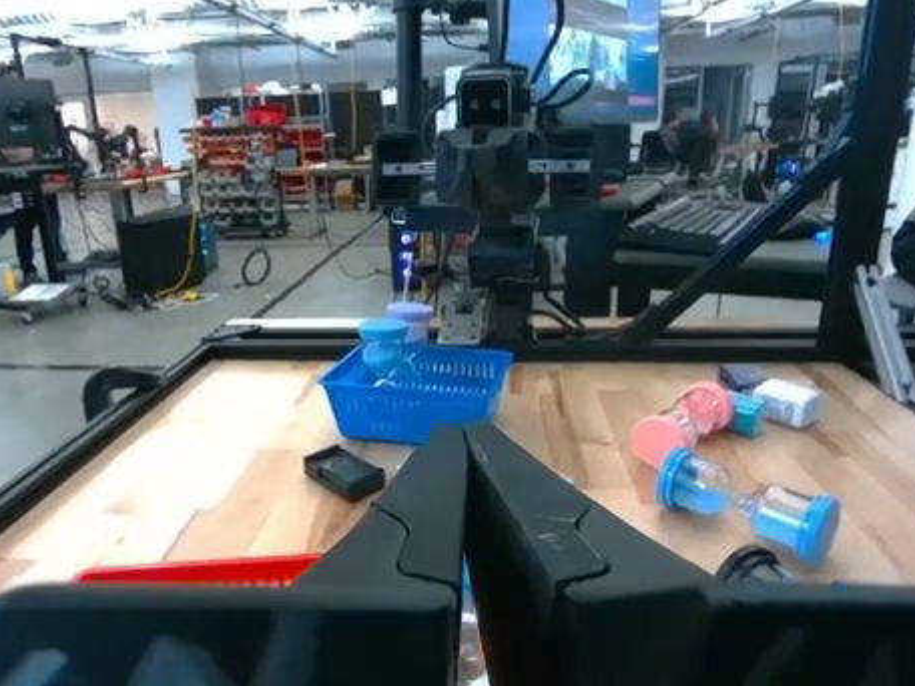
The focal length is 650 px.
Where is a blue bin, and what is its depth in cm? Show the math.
Pixel: (390, 414)
Edge pixels: (328, 395), (498, 395)
Span in pixels = 498 - 328 = 170 px
Physical span ≈ 14.6 cm
Depth = focal length × physical span / span in pixels = 650 × 14.6 / 170 = 55.8 cm
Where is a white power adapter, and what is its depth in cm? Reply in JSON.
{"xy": [791, 400], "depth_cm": 56.2}
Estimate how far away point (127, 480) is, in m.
0.522
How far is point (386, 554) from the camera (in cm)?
6.2
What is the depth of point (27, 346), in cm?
363.4
